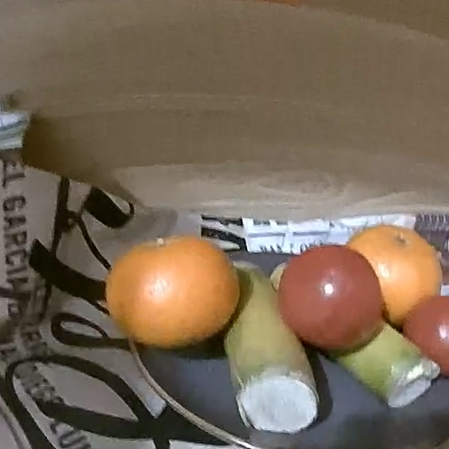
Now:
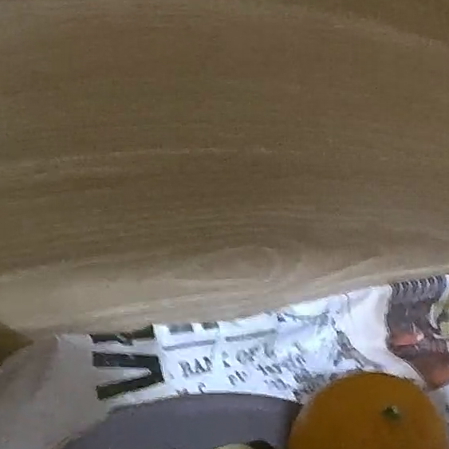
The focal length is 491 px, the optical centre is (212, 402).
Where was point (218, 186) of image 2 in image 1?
[291, 125]
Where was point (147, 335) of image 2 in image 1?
[238, 223]
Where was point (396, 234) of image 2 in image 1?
[418, 176]
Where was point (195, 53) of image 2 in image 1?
[279, 39]
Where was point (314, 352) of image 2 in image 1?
hidden
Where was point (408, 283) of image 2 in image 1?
[429, 216]
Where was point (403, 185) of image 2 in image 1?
[421, 139]
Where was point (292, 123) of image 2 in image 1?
[340, 88]
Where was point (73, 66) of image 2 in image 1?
[205, 40]
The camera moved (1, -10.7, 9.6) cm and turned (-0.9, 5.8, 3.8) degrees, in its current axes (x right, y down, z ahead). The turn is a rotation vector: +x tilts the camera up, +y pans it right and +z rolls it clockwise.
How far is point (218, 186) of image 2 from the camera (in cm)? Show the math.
In image 1: (291, 125)
Lens distortion: too large to triangulate
Estimated depth ≈ 22.7 cm
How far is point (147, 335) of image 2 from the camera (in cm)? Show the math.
In image 1: (238, 223)
Lens distortion: too large to triangulate
Estimated depth ≈ 26.5 cm
